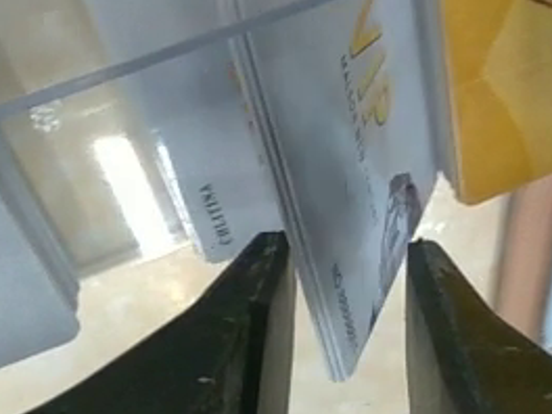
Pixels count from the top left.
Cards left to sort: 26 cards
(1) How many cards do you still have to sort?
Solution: 26 cards
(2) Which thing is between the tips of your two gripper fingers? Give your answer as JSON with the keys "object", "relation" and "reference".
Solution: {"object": "pale card", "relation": "between", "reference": "two dark gripper fingertips"}
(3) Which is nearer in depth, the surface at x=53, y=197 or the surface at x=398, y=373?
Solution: the surface at x=53, y=197
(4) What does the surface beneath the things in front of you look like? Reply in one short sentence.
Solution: It is a pale, cream-coloured surface with a bright reflection of light showing through clear plastic.
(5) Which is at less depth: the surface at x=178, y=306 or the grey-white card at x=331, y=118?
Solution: the grey-white card at x=331, y=118
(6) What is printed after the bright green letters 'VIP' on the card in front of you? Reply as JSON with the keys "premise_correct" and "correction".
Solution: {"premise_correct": false, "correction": "The letters 'VIP' are gold-yellow, not bright green."}
